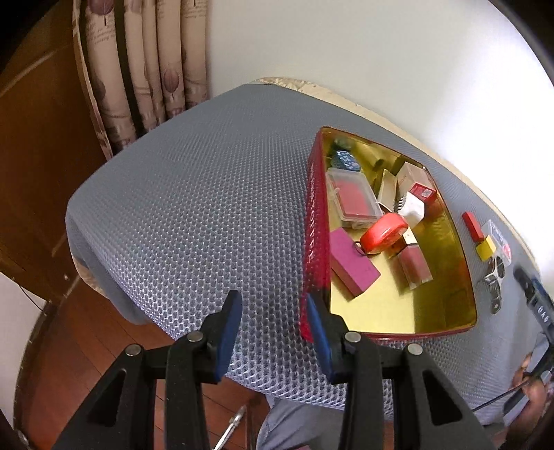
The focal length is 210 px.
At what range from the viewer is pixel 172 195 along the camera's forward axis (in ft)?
0.698

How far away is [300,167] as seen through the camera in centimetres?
26.3

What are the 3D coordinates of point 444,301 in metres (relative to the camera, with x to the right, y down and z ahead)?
(0.197, 0.075, 0.175)

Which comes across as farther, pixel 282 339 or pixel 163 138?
pixel 163 138

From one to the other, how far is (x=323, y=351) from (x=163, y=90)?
2.435ft

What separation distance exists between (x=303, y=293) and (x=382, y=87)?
0.529 metres

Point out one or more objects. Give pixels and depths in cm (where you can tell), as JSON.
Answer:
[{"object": "yellow block", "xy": [485, 248]}, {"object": "red block", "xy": [473, 226]}, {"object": "metal key ring", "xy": [495, 280]}, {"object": "red oval case", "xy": [384, 233], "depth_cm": 16.5}, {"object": "red card", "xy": [353, 196], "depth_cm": 21.6}, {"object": "pink block", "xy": [351, 263], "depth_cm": 17.3}]

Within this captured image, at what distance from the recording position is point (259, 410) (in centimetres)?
52.9

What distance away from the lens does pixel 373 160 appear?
0.263 m

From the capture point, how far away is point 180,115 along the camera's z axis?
31.2 centimetres

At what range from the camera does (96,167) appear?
480mm

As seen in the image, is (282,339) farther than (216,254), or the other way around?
(216,254)

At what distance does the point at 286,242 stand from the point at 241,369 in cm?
11.9

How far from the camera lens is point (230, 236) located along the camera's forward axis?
0.196 m

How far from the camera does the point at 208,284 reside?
0.167 metres

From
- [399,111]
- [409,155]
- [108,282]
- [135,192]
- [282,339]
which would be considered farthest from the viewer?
[399,111]

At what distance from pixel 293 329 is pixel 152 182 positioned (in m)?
0.221

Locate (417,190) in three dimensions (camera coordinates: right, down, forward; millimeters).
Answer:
(189, -60, 225)
